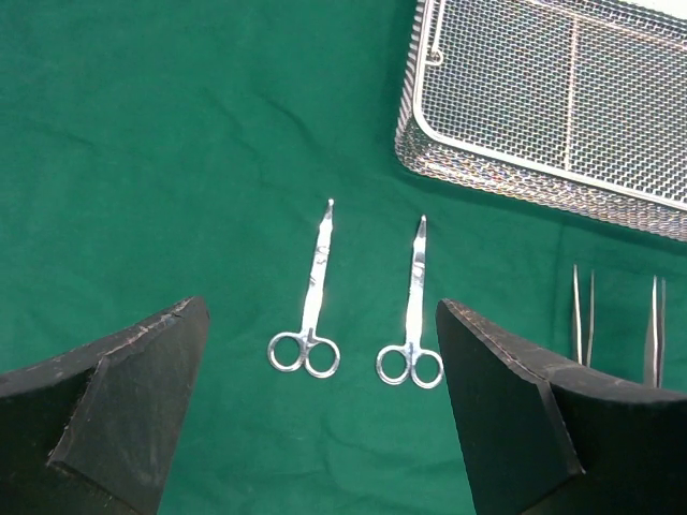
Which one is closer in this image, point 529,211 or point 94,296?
point 94,296

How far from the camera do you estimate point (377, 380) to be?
32.0 cm

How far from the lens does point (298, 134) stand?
1.153 feet

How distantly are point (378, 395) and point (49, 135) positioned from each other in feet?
1.054

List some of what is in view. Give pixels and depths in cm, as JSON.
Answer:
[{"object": "green cloth", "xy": [161, 161], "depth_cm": 33.0}]

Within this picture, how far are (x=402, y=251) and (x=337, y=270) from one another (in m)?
0.056

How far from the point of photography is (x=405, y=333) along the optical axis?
1.083 feet

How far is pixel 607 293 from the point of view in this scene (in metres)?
0.366

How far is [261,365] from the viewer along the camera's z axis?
30.9cm

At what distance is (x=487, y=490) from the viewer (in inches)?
3.98

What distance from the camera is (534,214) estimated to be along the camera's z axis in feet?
1.211

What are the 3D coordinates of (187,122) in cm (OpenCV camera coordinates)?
(-12.0, -11.2, 34.0)

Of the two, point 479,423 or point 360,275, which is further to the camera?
point 360,275

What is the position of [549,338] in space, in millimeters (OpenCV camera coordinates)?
(177, 64, 347)

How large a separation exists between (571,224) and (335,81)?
0.245 metres

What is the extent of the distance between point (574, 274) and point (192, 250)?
1.048ft

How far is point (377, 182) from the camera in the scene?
1.157ft

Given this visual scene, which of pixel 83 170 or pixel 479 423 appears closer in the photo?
pixel 479 423
